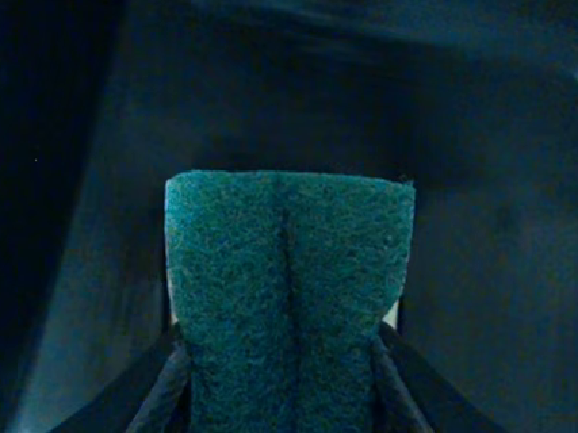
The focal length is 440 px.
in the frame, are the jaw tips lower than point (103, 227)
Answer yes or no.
yes

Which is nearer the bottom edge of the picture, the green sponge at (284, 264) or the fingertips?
the fingertips

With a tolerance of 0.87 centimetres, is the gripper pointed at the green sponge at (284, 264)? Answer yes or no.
no

